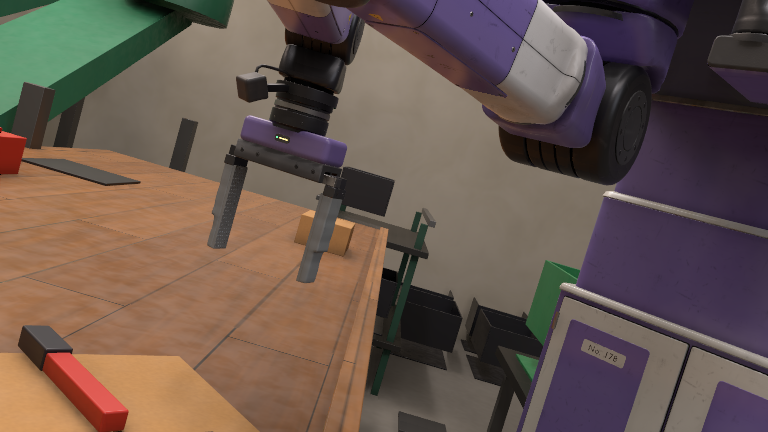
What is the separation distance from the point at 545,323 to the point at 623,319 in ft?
4.62

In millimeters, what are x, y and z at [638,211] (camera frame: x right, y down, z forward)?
(437, -8, 1176)

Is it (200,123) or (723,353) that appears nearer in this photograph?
(723,353)

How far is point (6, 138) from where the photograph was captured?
1558mm

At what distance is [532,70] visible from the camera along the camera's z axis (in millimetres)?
531

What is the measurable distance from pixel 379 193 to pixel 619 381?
2.26 m

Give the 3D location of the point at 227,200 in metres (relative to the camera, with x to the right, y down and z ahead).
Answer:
(-0.176, -0.017, 0.769)

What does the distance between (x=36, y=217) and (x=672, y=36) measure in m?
1.11

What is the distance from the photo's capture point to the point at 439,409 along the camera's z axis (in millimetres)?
3332

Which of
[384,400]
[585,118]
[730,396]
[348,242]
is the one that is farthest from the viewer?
[384,400]

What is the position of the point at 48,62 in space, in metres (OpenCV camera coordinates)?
(-1.257, -0.575, 2.566)

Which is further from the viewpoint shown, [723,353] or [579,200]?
[579,200]

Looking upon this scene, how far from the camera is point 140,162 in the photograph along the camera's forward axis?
8.992ft

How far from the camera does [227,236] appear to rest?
2.591 feet

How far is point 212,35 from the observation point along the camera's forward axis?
189.77 inches

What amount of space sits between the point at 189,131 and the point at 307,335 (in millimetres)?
2875

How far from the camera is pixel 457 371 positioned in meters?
4.10

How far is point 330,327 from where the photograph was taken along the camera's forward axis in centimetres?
109.2

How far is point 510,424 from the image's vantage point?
341.9cm

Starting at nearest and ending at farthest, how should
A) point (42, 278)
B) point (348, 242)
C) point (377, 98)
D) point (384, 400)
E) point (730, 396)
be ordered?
point (42, 278)
point (730, 396)
point (348, 242)
point (384, 400)
point (377, 98)

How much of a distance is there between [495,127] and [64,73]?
3028 mm

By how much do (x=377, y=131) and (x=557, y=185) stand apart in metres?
1.33

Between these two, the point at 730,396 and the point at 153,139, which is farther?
the point at 153,139
